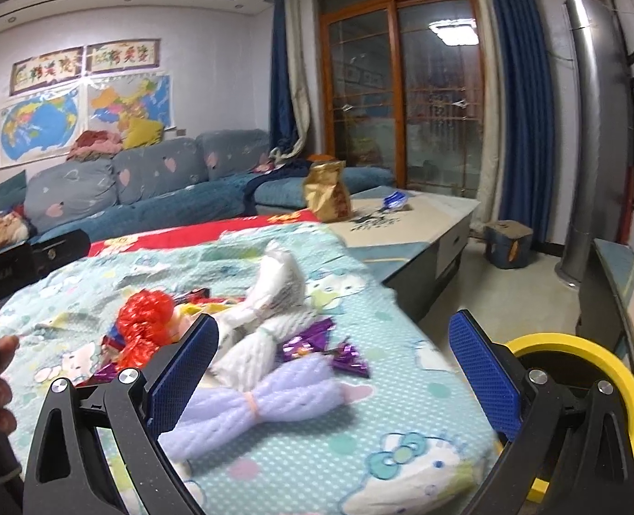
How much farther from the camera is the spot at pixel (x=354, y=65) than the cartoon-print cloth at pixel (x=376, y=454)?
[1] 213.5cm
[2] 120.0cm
1
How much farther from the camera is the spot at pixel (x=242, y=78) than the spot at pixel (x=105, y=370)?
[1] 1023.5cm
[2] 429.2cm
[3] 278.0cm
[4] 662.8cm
3
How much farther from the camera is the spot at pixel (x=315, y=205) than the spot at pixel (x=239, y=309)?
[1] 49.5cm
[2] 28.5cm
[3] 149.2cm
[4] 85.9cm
4
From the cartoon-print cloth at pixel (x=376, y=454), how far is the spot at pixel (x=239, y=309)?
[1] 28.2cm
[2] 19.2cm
2
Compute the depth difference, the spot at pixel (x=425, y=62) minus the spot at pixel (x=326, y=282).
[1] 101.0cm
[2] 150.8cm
2
